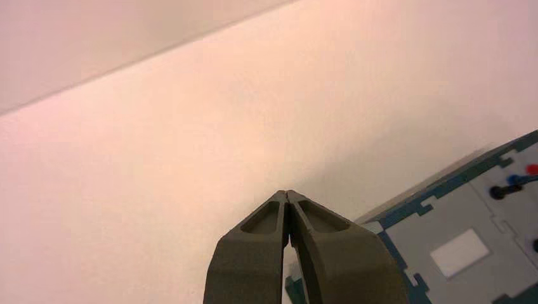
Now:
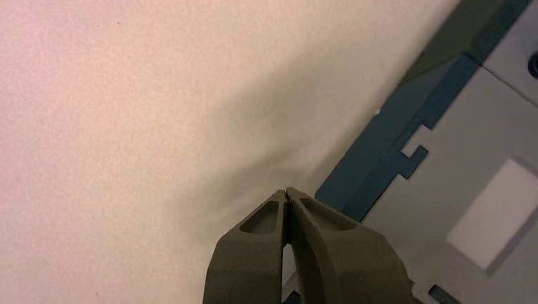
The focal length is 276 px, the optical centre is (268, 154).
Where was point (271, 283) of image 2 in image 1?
on the gripper
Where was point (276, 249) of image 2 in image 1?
on the gripper
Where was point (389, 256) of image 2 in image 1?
on the gripper
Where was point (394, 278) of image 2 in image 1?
on the gripper
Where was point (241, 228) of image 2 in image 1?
on the gripper
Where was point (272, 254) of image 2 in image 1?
on the gripper
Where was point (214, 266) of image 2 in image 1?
on the gripper
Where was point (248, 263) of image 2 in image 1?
on the gripper
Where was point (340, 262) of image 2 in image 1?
on the gripper
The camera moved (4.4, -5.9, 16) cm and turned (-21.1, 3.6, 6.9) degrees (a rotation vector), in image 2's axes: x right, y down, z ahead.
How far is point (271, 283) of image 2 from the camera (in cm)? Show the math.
Same point in image 1: it moves with the camera, so can't triangulate
Estimated depth: about 6.8 cm
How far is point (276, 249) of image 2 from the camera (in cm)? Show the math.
Same point in image 1: it moves with the camera, so can't triangulate
Estimated depth: about 8.0 cm
